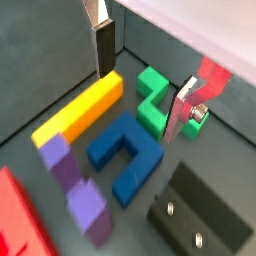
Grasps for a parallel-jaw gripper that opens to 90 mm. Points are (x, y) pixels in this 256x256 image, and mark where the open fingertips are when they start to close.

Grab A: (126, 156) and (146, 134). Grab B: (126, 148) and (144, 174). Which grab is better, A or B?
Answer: A

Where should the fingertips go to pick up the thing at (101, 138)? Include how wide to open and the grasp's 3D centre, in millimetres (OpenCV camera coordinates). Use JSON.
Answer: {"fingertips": [[128, 160], [150, 190]], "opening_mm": 57, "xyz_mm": [24, 61, 279]}

